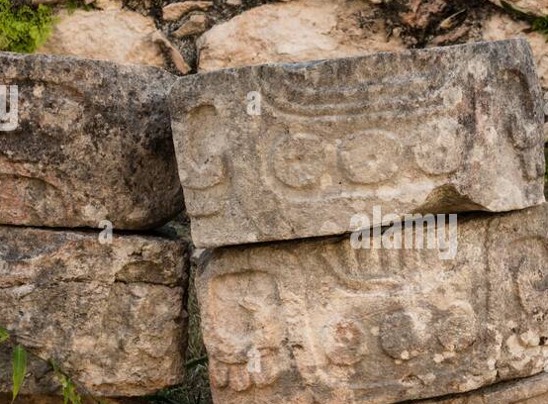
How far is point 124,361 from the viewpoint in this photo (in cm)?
348

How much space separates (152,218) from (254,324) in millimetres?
469

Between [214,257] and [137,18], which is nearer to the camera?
[214,257]

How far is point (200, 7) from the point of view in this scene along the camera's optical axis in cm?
529

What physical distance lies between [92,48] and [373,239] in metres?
2.45

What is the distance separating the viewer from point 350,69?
319 cm

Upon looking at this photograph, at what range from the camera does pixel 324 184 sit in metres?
3.20

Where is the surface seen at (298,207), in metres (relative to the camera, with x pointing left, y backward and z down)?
(-0.06, -3.20, 0.01)

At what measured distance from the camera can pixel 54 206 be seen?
136 inches

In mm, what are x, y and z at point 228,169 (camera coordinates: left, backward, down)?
(115, -3268, -81)

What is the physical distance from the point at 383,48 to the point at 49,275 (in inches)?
86.1

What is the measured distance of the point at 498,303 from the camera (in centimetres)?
332

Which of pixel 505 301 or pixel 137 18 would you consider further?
pixel 137 18

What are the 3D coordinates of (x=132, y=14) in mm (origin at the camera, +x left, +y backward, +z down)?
(574, -5334, -763)

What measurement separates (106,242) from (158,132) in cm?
35

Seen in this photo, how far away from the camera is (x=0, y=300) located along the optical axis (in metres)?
3.42

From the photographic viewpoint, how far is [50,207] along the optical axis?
3446 millimetres

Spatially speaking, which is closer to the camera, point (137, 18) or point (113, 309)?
point (113, 309)

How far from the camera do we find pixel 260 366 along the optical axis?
131 inches

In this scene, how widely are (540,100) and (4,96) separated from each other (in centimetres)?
141

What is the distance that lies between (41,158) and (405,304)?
1.03 m
